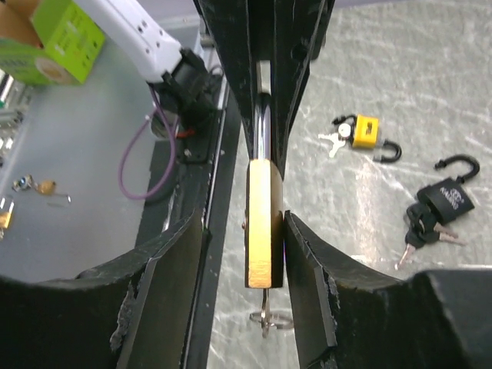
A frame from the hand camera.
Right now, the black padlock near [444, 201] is 0.369 metres from the gripper tips.
